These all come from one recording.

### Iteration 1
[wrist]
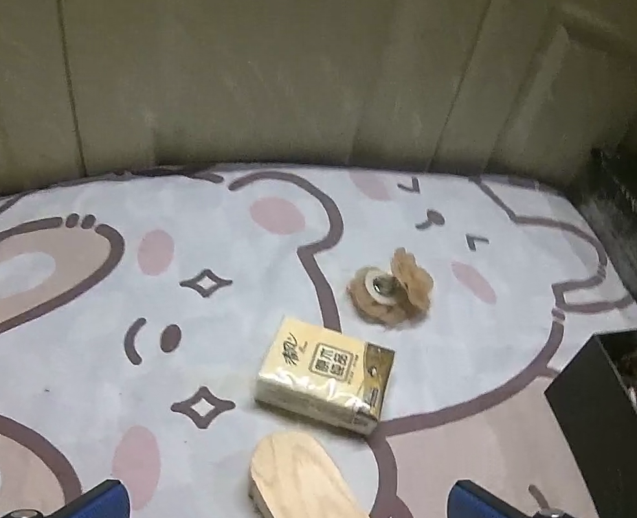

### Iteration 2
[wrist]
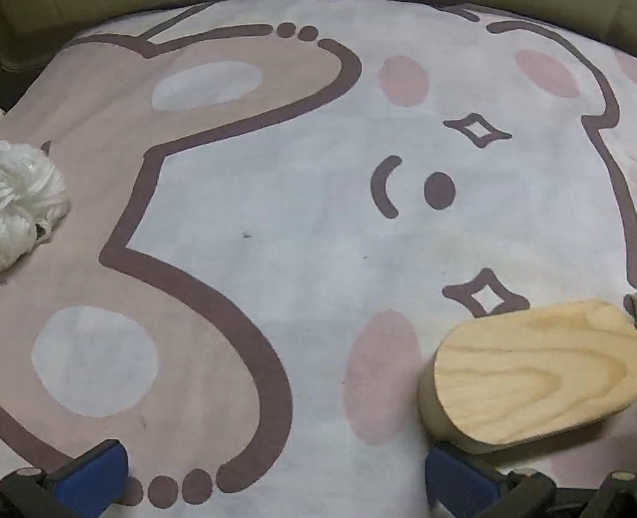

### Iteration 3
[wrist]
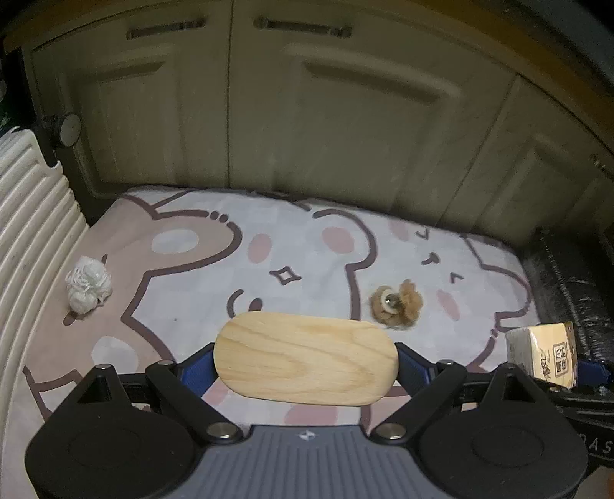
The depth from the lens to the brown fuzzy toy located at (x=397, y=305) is twelve inches.
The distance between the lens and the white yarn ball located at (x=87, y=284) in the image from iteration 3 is ten inches.
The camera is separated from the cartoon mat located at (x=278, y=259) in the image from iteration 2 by seven inches.
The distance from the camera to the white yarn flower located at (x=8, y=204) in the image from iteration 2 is seven inches.
